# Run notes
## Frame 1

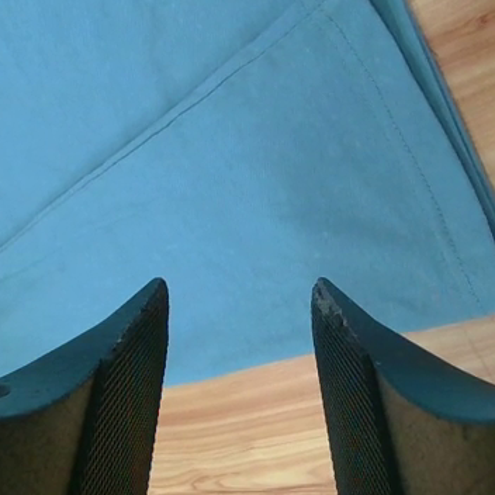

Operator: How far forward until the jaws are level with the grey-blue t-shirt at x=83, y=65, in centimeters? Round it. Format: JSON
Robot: {"value_cm": 18}
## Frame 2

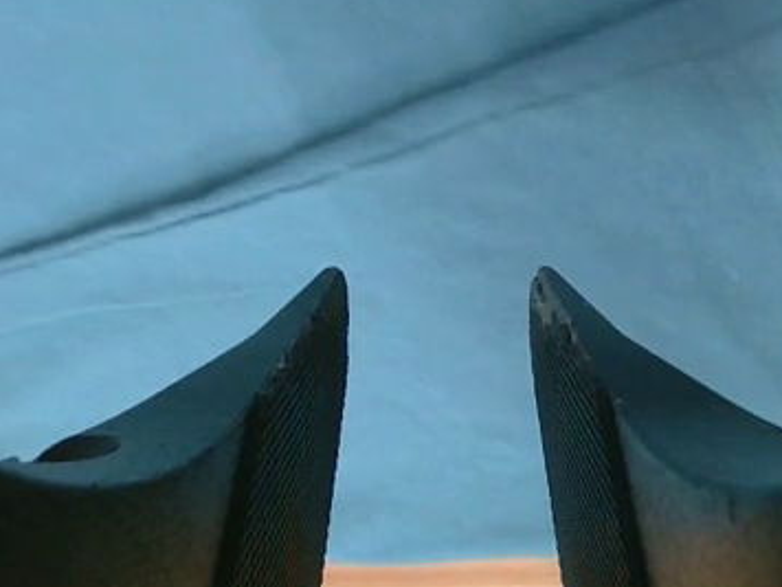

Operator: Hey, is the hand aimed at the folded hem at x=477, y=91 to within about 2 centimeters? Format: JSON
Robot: {"value": true}
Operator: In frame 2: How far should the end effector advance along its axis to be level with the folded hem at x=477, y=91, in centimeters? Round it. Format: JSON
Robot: {"value_cm": 5}
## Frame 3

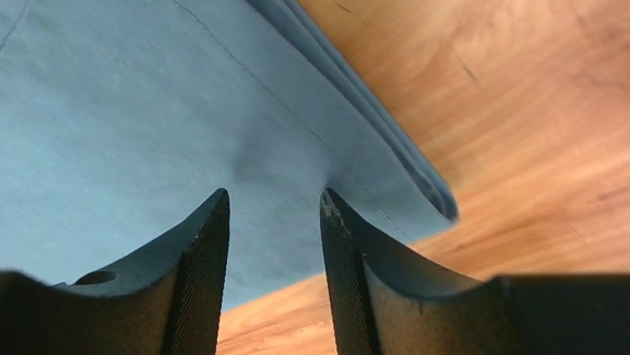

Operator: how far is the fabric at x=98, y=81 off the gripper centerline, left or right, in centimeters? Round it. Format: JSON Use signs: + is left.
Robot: {"left_cm": 6}
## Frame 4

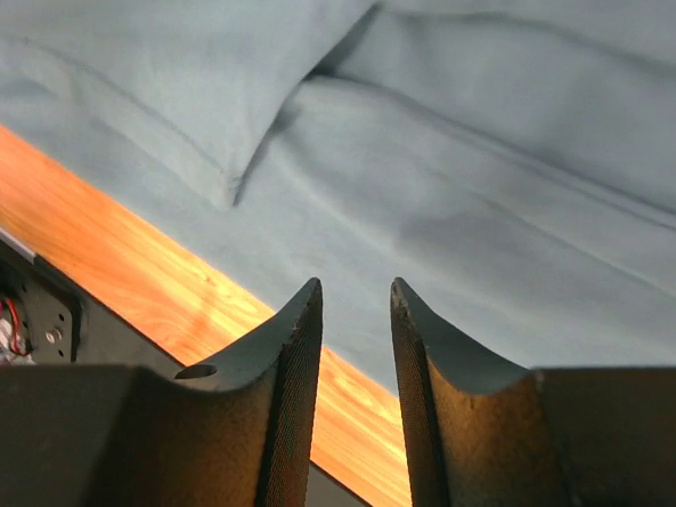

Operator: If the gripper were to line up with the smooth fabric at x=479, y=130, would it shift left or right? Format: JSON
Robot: {"value": "right"}
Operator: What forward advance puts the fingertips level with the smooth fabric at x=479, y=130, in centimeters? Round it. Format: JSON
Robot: {"value_cm": 5}
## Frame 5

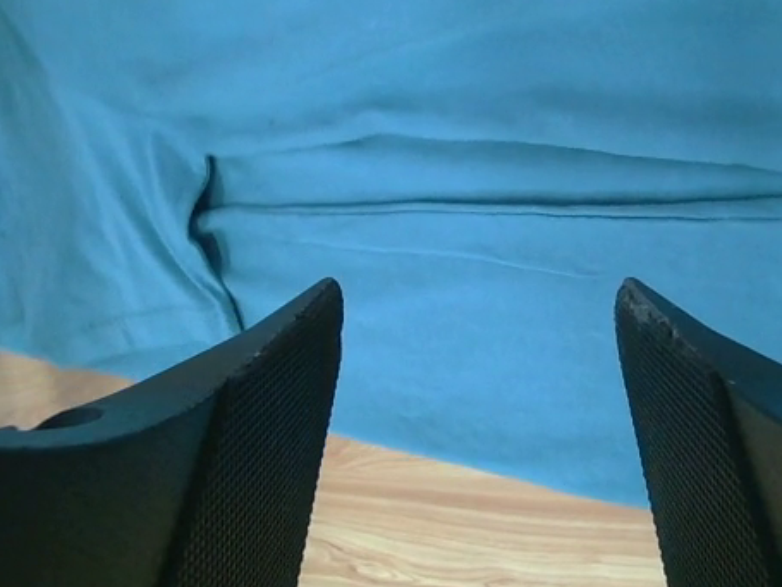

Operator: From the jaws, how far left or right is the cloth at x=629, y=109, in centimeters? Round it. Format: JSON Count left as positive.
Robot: {"left_cm": -6}
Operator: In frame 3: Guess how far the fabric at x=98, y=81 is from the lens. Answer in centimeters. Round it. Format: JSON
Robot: {"value_cm": 14}
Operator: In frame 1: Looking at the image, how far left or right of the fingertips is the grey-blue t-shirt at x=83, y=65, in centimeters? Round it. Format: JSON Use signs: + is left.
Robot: {"left_cm": 9}
